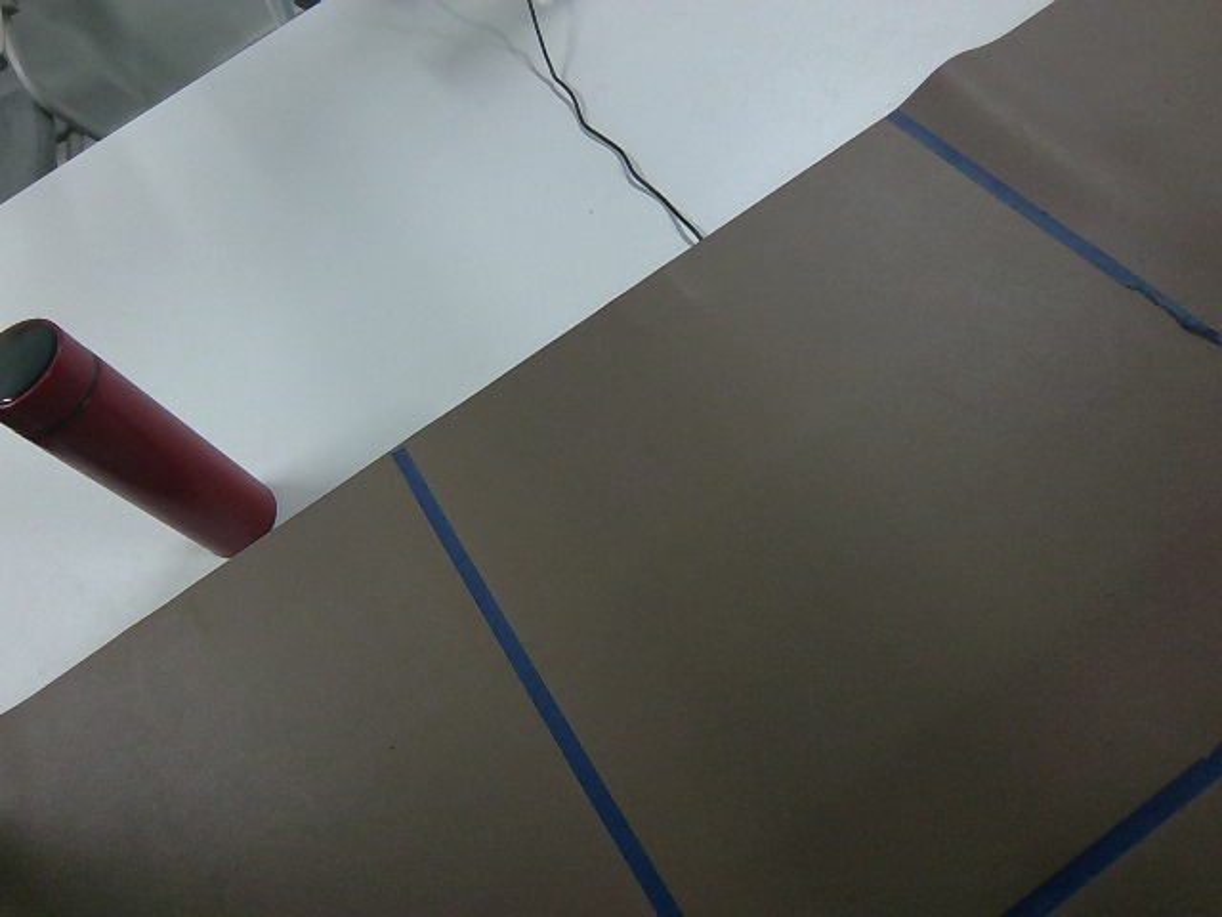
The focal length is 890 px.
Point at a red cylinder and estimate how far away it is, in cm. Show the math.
Position in the image: (134, 438)
Edges: (96, 481), (158, 401)
Size in pixels = sqrt((158 - 96)^2 + (481 - 401)^2) = 101 px
Real size: about 6.6 cm
Depth = focal length * real size / size in pixels = 890 * 6.6 / 101 = 58.2 cm
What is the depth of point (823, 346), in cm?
52.8
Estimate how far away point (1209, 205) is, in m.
0.511
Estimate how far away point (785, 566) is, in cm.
47.1
